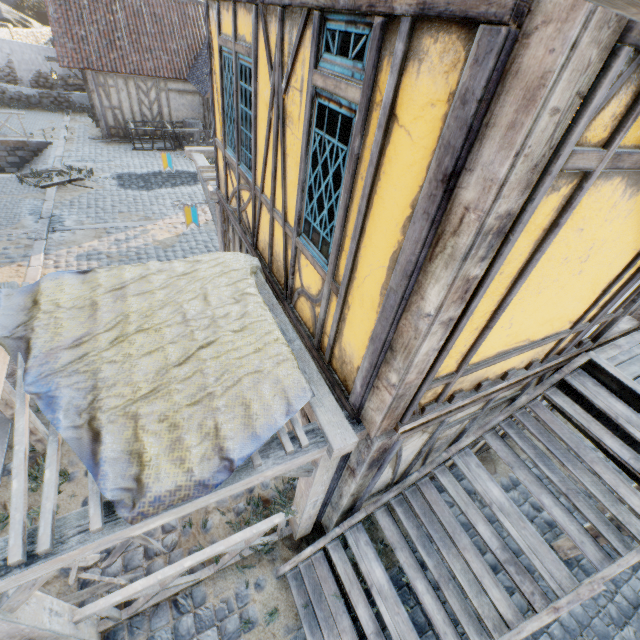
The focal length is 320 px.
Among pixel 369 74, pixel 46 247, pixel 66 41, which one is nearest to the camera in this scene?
pixel 369 74

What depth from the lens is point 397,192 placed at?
198 cm

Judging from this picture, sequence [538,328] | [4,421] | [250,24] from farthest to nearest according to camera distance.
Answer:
1. [4,421]
2. [250,24]
3. [538,328]

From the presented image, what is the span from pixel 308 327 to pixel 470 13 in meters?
2.84

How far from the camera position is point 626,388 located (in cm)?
387

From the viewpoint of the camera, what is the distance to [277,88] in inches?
122

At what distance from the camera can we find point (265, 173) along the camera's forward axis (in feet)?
12.9

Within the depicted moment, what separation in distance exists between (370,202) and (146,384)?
2454 mm

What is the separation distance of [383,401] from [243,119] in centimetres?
401

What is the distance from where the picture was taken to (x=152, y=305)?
11.9 ft

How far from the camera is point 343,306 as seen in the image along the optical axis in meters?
2.85

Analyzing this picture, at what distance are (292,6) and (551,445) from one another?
524cm

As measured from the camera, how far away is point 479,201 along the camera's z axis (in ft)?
5.07

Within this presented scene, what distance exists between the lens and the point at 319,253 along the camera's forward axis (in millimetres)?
3080

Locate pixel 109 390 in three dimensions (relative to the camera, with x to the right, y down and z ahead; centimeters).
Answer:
(-183, 61, 278)

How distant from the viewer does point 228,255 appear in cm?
461

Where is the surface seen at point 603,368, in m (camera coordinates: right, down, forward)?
(3.58, 0.61, 4.04)

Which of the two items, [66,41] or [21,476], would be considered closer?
[21,476]

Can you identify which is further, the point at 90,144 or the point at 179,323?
the point at 90,144

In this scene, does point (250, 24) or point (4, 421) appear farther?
point (4, 421)

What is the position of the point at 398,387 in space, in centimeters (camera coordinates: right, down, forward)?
(60, 52, 246)

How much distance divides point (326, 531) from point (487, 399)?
126 inches

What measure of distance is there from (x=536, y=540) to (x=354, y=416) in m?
2.67
